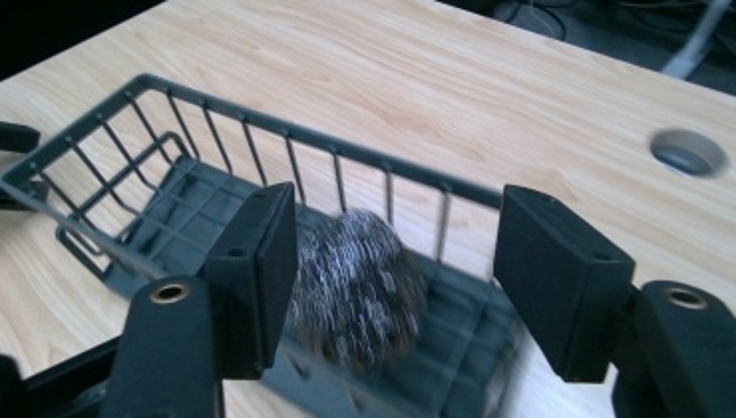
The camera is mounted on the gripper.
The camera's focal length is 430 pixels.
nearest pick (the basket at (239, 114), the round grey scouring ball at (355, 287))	The round grey scouring ball
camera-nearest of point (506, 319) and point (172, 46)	Point (506, 319)
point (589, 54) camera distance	389 mm
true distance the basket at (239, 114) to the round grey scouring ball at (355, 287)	111 mm
